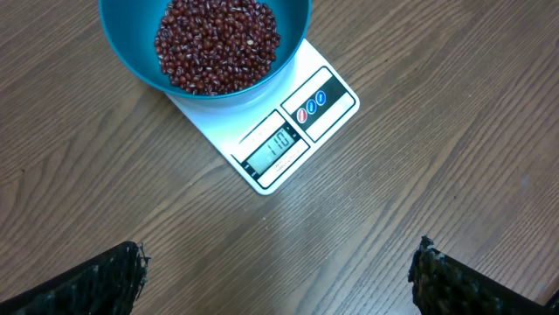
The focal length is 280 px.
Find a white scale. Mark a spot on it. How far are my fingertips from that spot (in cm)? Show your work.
Where the fingertips would meet: pixel (278, 259), depth ≈ 9.5 cm
White scale: pixel (266, 131), depth ≈ 29.8 cm
Ahead = object depth − fingertip depth = 29.8 − 9.5 = 20.3 cm
Right of the fingertips ≈ -1.4 cm
Down from the fingertips ≈ -6.2 cm
Total distance = √(ahead² + right² + down²) = √(20.3² + (-1.4)² + (-6.2)²) = 21.3 cm
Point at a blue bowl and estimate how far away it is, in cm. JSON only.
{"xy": [131, 17], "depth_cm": 24.8}
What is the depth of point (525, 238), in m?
0.33
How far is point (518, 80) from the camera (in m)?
0.35
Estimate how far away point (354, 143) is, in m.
0.32
